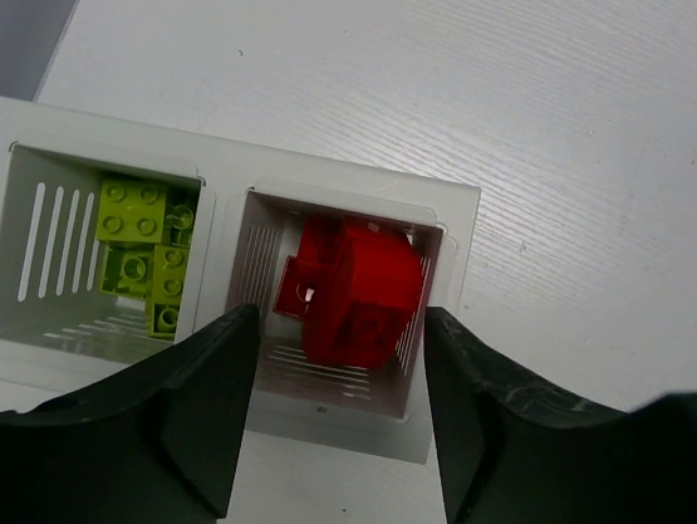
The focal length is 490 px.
Input: I want the one farther from the camera, point (89, 338) or point (93, 302).
Output: The more distant is point (93, 302).
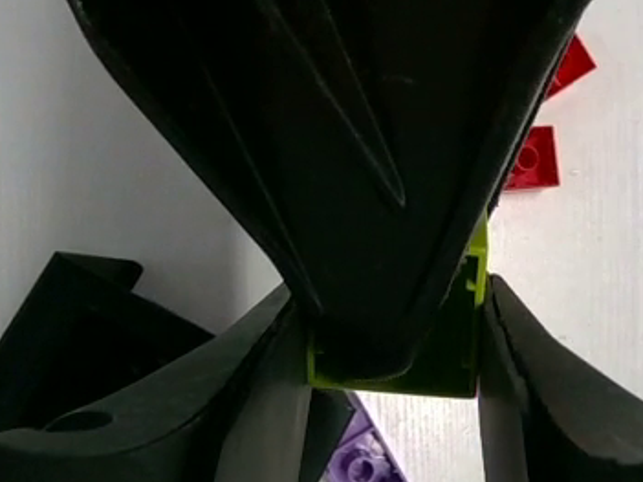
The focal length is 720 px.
Input: I want the one farther from the camera, point (411, 72) or point (283, 360).
Output: The more distant is point (283, 360).
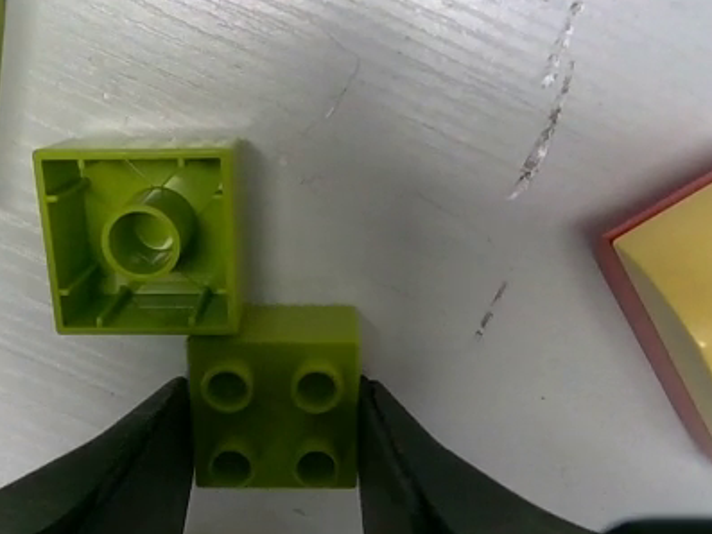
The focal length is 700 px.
Input: I want the one farther from the camera, point (302, 158) or point (429, 439).
Output: The more distant is point (302, 158).
